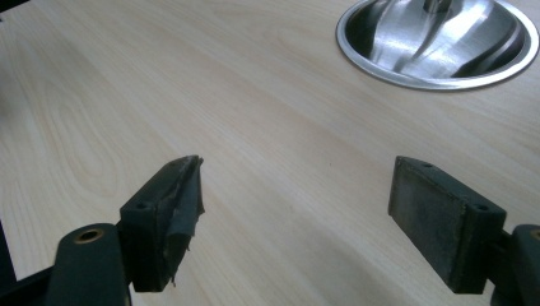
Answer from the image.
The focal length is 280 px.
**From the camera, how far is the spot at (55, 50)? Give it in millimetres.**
I'd estimate 296 millimetres.

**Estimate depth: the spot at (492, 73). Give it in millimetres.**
185 millimetres or so.

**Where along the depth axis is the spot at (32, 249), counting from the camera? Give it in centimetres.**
Maybe 16.4 centimetres.

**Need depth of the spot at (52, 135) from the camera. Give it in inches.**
Estimated at 8.6 inches.

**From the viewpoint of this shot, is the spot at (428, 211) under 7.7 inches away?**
yes

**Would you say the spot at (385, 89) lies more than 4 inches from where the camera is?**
yes

